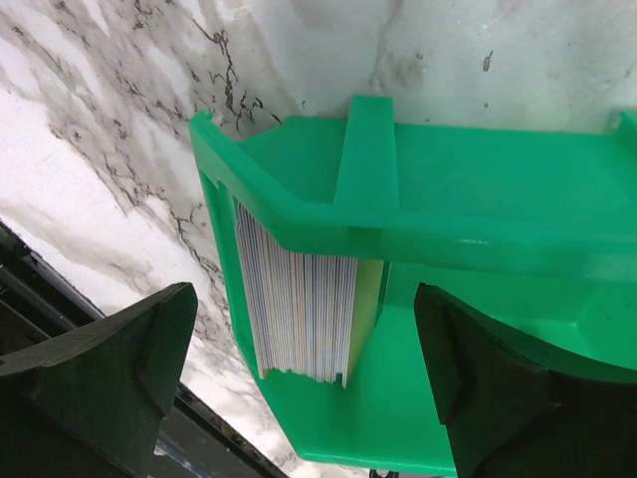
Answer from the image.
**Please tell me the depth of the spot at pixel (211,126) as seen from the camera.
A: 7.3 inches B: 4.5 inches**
B

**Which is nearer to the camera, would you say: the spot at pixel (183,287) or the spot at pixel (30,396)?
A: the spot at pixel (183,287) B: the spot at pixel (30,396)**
B

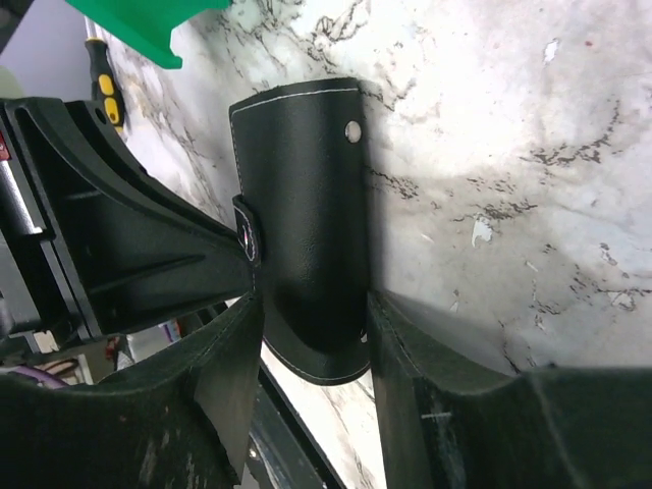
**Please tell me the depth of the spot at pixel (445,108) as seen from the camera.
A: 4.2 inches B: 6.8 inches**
A

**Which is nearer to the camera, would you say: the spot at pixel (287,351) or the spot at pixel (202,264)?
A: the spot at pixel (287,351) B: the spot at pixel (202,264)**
A

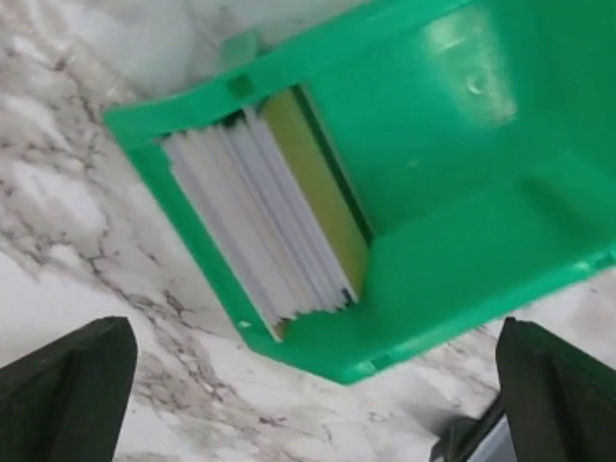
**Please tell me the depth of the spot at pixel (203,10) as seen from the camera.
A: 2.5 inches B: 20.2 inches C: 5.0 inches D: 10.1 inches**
D

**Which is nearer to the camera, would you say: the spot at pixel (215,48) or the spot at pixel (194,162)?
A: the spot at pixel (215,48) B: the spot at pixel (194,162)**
B

